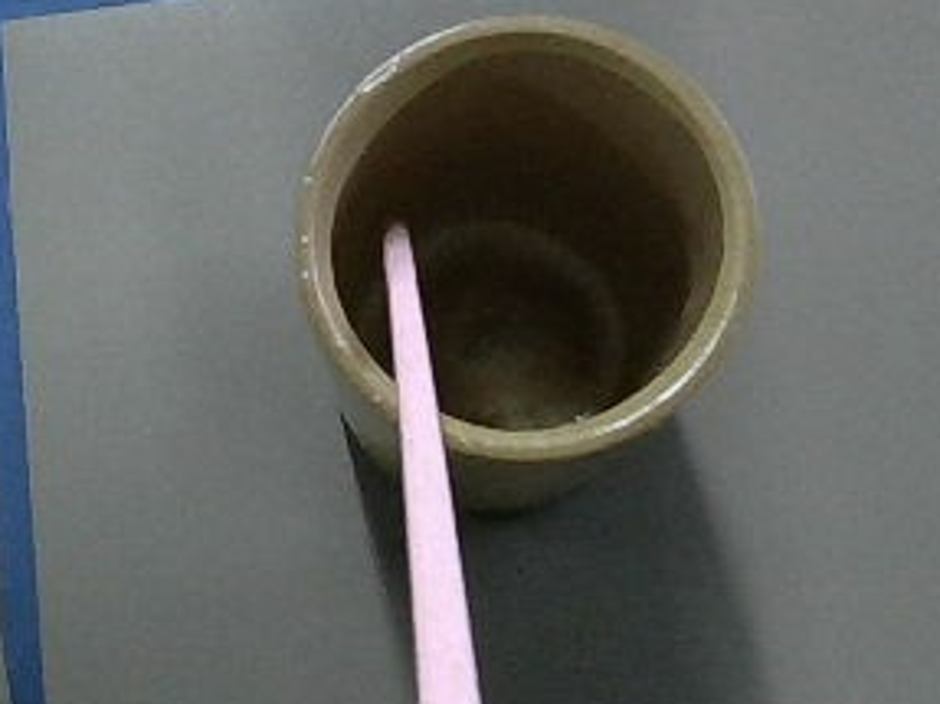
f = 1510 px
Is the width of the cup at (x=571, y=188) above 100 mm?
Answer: nope
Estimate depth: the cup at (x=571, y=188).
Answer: around 13.7 in
